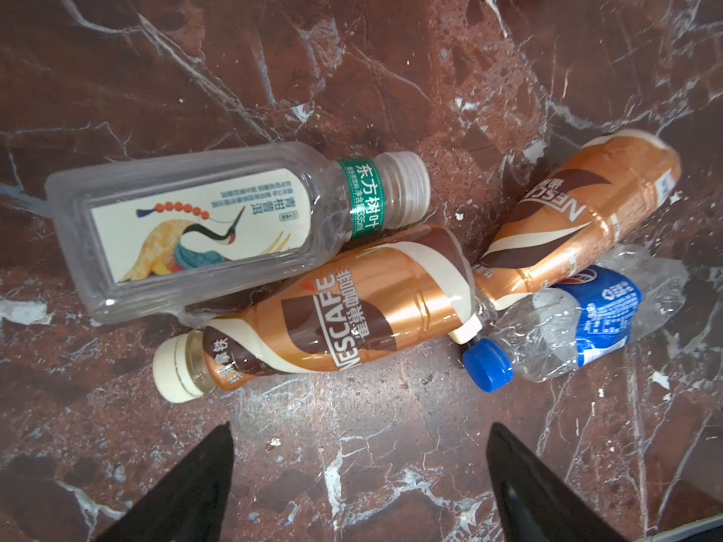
(1) If I'm looking through this camera, how far away is pixel (622, 436), in cm? Answer in JSON.
Solution: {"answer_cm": 28.1}
(2) Distance between pixel (116, 181) and pixel (236, 130) please
[cm] Answer in JSON.
Solution: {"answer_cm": 8.3}
(3) I want to know how far pixel (10, 386) is from the camera. [cm] Answer in JSON.
Solution: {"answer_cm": 15.9}
(4) Does pixel (236, 130) or pixel (335, 428) sit farther from the camera? Answer in JSON.
Solution: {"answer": "pixel (335, 428)"}
(5) Tell which is farther away: pixel (720, 38) or pixel (144, 185). Answer in JSON.
Solution: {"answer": "pixel (720, 38)"}
(6) How far off is pixel (116, 181) from whoever took this picture, in cm? Answer in JSON.
Solution: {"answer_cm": 10.9}
